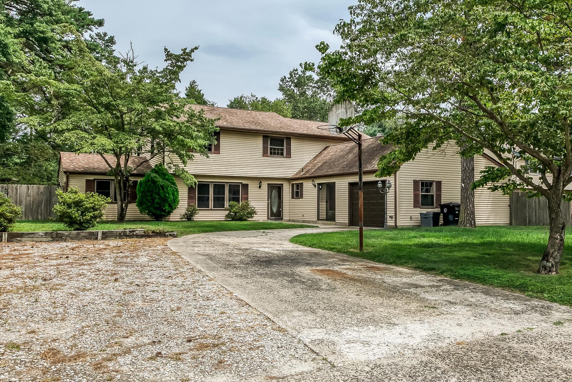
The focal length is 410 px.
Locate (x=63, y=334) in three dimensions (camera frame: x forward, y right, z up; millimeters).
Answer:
(3799, -2123, -1361)

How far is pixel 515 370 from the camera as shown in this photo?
126 inches

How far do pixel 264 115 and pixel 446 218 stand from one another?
12.4 metres

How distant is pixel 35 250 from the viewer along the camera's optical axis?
31.0 ft

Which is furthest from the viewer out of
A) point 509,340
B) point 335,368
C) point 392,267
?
point 392,267

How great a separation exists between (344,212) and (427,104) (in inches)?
499

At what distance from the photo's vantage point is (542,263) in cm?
736

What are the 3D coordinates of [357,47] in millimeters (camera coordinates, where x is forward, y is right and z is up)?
(7703, 1342, 2698)

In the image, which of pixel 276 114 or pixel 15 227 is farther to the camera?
pixel 276 114

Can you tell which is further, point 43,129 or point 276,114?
point 276,114

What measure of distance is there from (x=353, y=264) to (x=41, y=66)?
17.9 metres

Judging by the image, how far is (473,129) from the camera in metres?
8.16

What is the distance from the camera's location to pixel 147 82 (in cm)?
1670

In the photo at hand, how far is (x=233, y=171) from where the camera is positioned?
21921 millimetres

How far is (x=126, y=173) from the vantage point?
17.7m

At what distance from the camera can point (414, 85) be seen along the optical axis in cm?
718

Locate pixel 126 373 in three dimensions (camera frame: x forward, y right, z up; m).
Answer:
(2.98, -1.18, -1.35)

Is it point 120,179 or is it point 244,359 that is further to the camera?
point 120,179

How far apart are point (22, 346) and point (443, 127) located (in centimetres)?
785

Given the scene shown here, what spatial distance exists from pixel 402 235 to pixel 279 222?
9.71 meters

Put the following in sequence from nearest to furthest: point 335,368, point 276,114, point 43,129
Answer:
1. point 335,368
2. point 43,129
3. point 276,114

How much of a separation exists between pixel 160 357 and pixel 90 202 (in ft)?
35.7

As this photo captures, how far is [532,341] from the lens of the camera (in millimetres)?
3898
